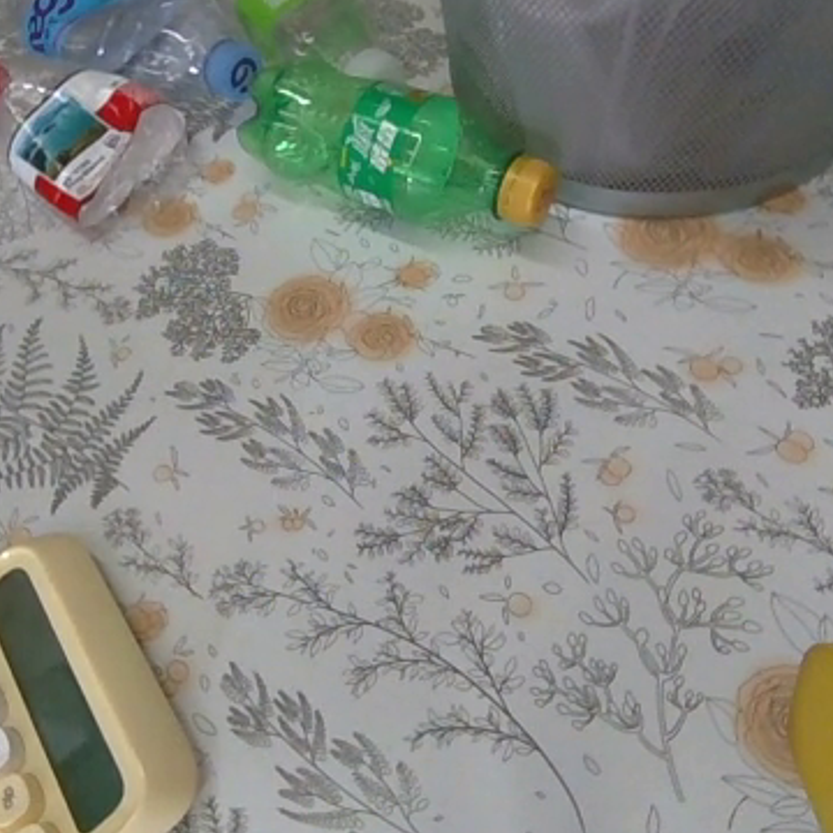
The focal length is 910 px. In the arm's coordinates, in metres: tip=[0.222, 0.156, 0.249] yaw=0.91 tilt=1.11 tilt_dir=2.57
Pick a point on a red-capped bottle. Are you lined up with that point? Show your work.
Red-capped bottle: pixel (79, 142)
Where the gripper would land, going straight down: below the image
Error right in the image ~ -0.168 m
Error up in the image ~ 0.357 m
Image right, in the arm's axes = (cos(yaw), sin(yaw)) = (cos(0.91), sin(0.91)) = (0.614, 0.790)
Image up, in the arm's axes = (-sin(yaw), cos(yaw)) = (-0.790, 0.614)
Move = error right * image right + error up * image up = -0.168 * (0.614, 0.790) + 0.357 * (-0.790, 0.614) = (-0.385, 0.086) m
Goal = tip + move = (0.222, 0.156) + (-0.385, 0.086) = (-0.163, 0.242) m
Length of the move = sqrt((-0.385)**2 + 0.086**2) = 0.394 m
Lined up (within 0.02 m)? 0.394 >= 0.02, so no
